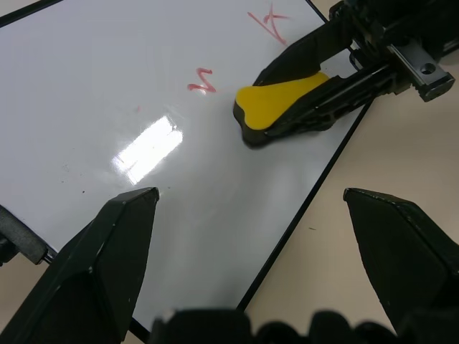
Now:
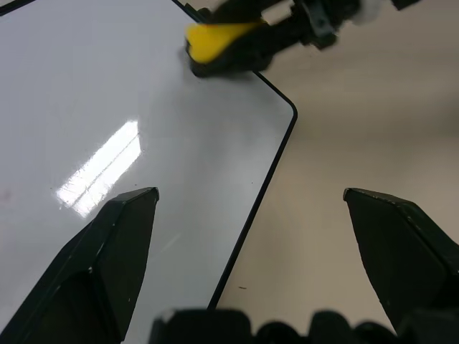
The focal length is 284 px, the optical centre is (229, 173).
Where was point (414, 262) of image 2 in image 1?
on the gripper
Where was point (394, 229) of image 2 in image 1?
on the gripper
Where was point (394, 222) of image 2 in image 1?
on the gripper
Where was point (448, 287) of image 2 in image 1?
on the gripper
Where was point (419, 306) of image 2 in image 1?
on the gripper
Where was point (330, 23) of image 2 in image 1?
moved
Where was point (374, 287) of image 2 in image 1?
on the gripper
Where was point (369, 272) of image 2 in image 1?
on the gripper
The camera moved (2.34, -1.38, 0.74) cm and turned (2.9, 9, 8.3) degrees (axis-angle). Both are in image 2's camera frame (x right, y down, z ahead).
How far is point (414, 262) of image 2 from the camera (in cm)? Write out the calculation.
Match in image 1: it moves with the camera, so can't triangulate
Depth ≈ 6.6 cm
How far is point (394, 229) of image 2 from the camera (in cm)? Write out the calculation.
Match in image 1: it moves with the camera, so can't triangulate
Depth ≈ 7.4 cm
